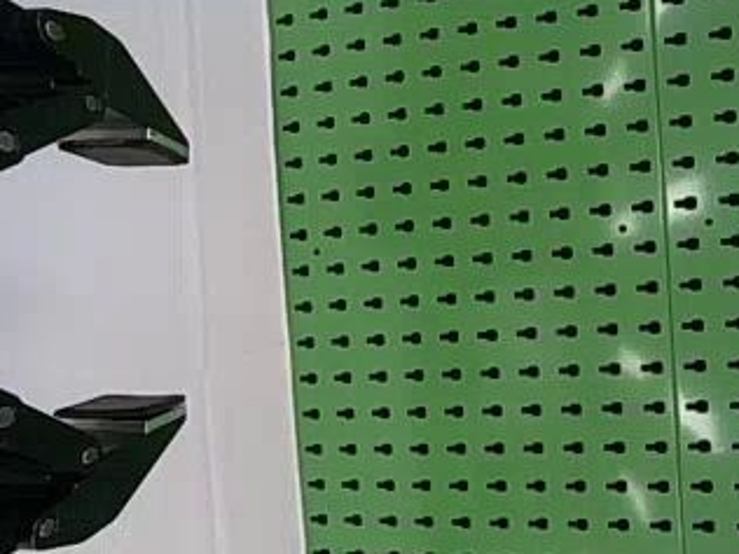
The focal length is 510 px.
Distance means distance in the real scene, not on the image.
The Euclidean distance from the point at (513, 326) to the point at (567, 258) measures 4.3 inches.
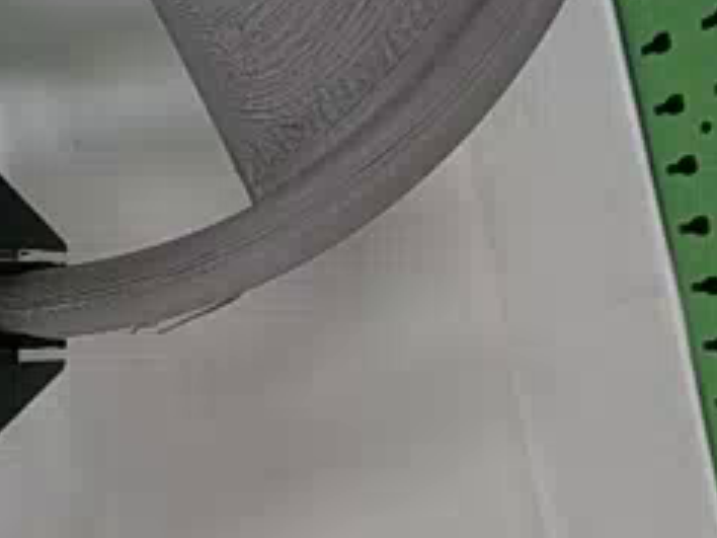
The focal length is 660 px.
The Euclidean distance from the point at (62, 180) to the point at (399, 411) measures 9.0 inches.
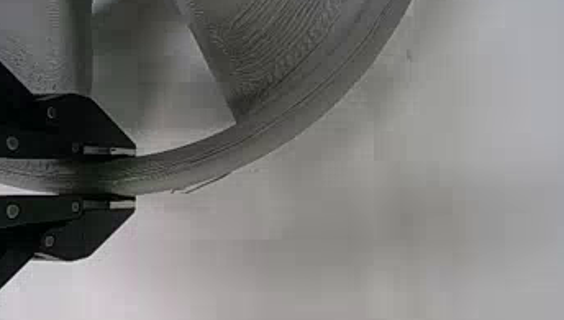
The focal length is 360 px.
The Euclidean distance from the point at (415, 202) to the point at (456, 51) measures 3.7 inches.
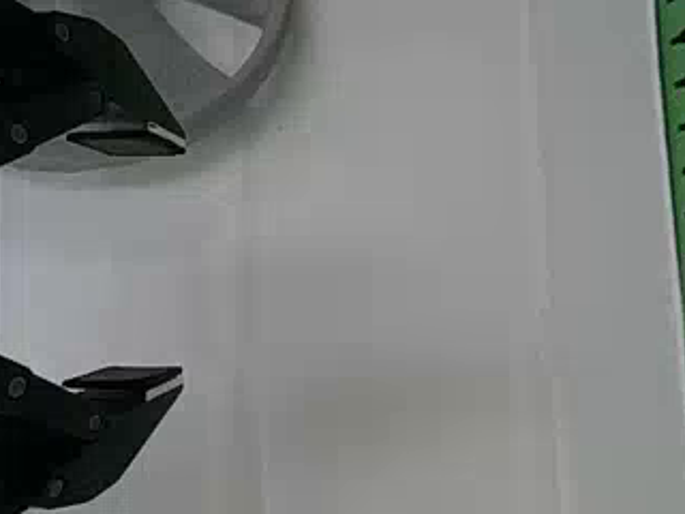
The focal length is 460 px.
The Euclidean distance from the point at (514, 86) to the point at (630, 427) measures 14.7 inches.
